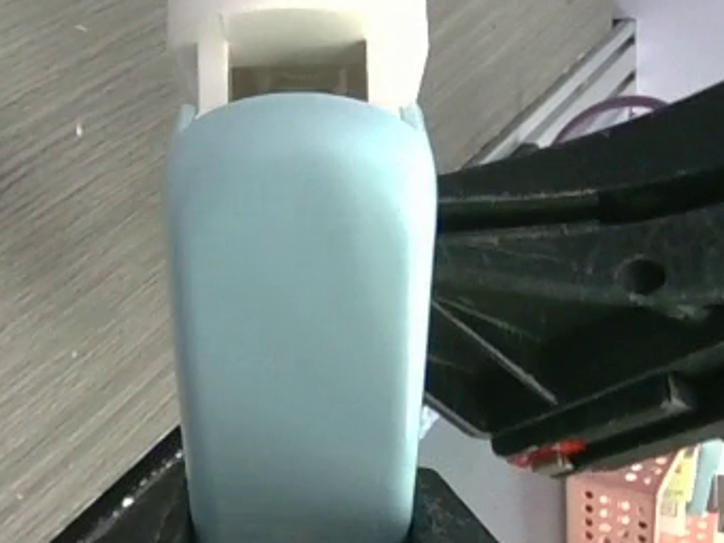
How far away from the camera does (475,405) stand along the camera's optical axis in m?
0.23

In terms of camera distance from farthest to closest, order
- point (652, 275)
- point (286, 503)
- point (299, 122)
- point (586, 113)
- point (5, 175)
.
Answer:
point (586, 113) → point (5, 175) → point (652, 275) → point (286, 503) → point (299, 122)

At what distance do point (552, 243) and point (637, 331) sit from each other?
0.03 meters

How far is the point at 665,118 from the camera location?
0.20 meters

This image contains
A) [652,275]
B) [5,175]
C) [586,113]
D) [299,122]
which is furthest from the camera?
[586,113]

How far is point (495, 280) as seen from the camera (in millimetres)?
195

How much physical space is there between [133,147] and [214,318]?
0.825 ft

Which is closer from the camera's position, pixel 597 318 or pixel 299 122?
pixel 299 122

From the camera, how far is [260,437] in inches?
4.15

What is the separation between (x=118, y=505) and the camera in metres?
0.35

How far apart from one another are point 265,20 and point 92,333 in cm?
25.0

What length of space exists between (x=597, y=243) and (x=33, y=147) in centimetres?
19.1

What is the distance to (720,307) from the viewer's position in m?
0.19

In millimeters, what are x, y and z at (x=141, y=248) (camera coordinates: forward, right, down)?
(344, -83, -9)

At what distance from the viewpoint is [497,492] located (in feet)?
2.22

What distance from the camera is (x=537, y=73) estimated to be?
2.055ft

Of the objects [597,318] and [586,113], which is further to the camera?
[586,113]

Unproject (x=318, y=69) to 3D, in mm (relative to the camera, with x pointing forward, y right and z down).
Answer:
(107, -5, -23)

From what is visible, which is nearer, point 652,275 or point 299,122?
point 299,122

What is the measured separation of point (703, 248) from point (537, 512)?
23.94 inches

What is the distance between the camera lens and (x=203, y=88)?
9.9 centimetres

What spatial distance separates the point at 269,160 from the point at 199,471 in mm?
41

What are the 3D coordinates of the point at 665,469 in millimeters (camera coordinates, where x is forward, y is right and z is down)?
(765, 251, 165)
